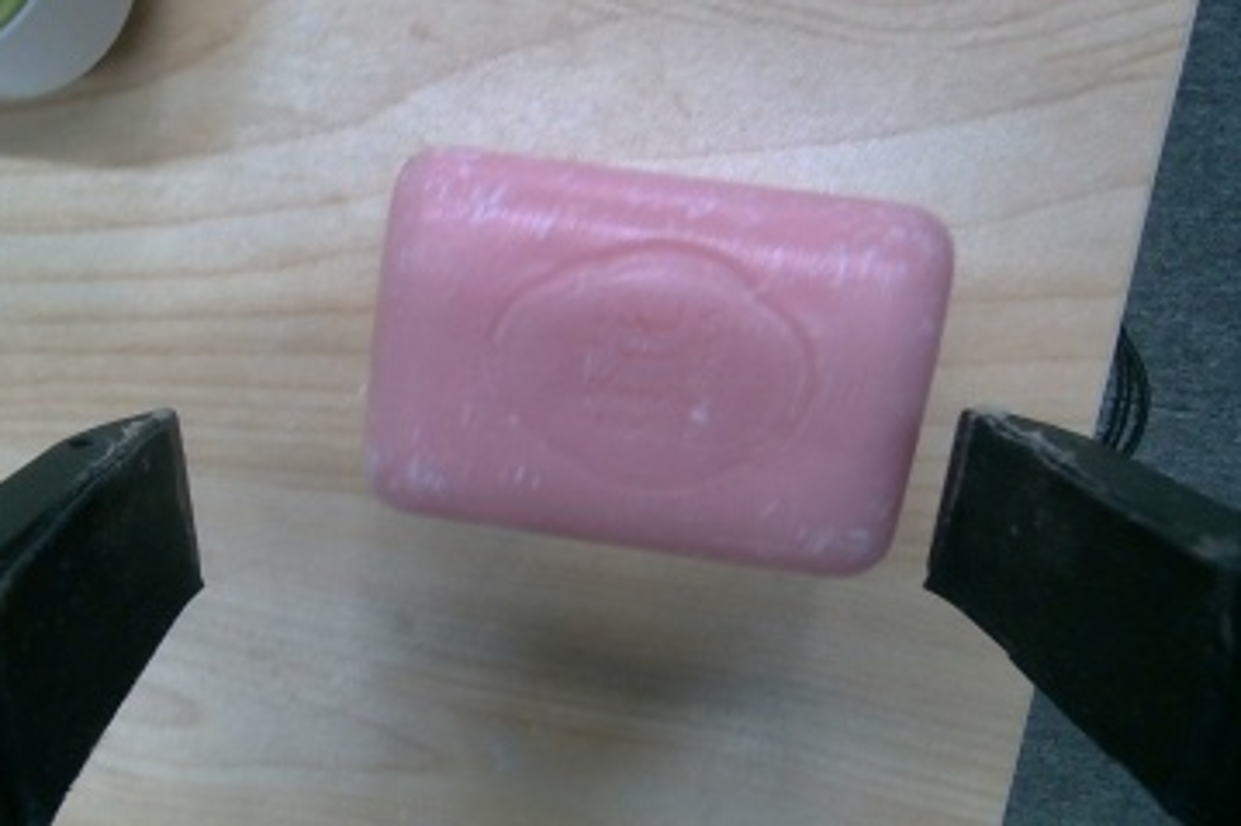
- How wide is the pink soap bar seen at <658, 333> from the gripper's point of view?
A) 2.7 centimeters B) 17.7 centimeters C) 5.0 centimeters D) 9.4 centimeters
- C) 5.0 centimeters
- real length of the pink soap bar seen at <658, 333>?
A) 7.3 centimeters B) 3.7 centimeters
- A) 7.3 centimeters
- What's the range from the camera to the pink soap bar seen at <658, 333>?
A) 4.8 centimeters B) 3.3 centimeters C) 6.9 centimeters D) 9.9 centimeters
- D) 9.9 centimeters
